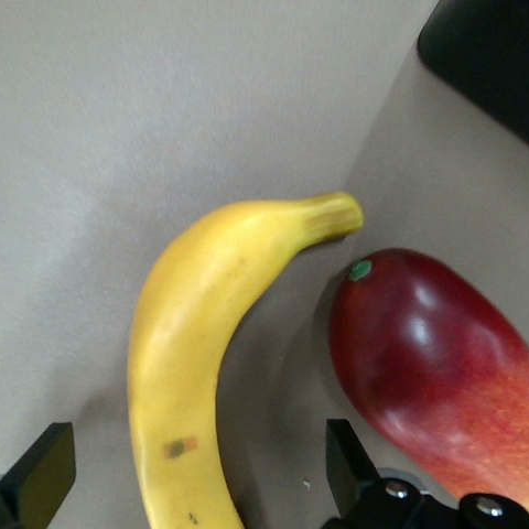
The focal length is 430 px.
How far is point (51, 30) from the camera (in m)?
0.162
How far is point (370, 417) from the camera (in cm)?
15.3
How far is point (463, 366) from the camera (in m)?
0.137
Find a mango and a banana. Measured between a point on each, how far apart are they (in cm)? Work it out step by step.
Mango: at (446, 369), depth ≈ 13.7 cm
Banana: at (204, 364), depth ≈ 14.6 cm
Offset across the image ≈ 7.9 cm
Depth offset = 14.6 − 13.7 = 0.9 cm
Distance = √(offset across the image² + depth offset²) = √(7.9² + 0.9²) = 8.0 cm
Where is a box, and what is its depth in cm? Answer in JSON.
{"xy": [513, 66], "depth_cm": 15.6}
